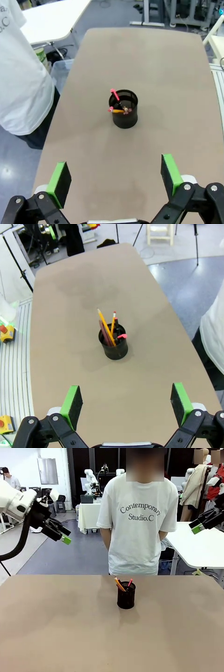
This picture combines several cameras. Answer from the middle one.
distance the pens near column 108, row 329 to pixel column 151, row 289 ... 32.9 cm
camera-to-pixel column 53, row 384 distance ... 55.2 cm
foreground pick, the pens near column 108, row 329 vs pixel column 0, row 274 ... The pens near column 108, row 329
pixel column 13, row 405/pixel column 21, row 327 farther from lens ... Pixel column 21, row 327
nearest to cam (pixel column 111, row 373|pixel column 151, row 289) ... Pixel column 111, row 373
